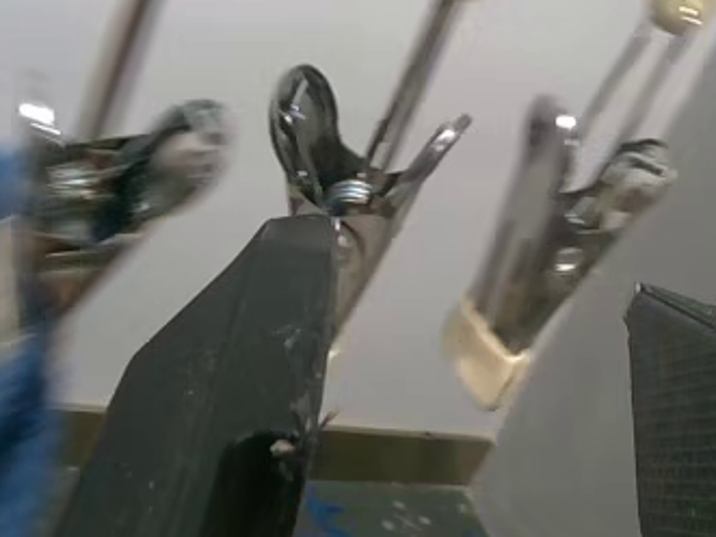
Operator: How much more distant than point (x=165, y=477) is point (x=284, y=271), in mm?
Robot: roughly 21 millimetres
Operator: How far is point (x=236, y=425) from me, looking through this camera, in mm?
Robot: roughly 66 millimetres
Operator: Quick one: depth of point (x=176, y=380), in mm?
Robot: roughly 70 millimetres
Operator: How far from the camera would you say point (x=286, y=423) is, in mm?
Robot: roughly 66 millimetres
Operator: How far off is point (x=297, y=297) from whoever took this picture, in mm?
Robot: roughly 79 millimetres
Operator: Looking at this photo, what's the depth of point (x=288, y=509), in mm?
Robot: roughly 68 millimetres
